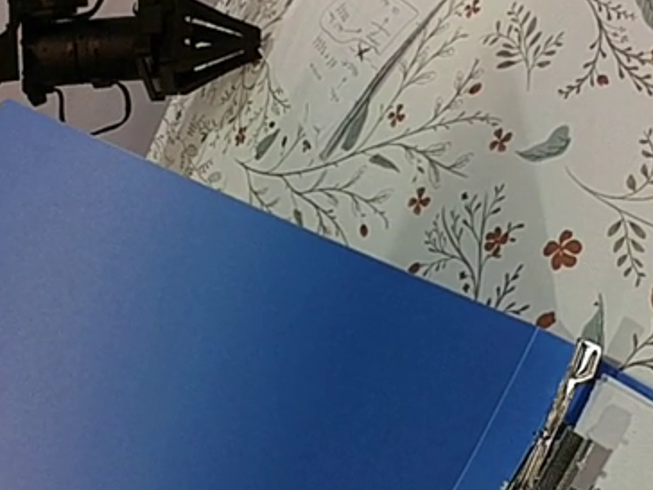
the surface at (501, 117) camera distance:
11.0 inches
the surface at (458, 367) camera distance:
8.9 inches
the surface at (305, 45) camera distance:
18.1 inches
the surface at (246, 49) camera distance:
19.8 inches
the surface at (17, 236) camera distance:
8.3 inches
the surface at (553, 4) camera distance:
10.7 inches
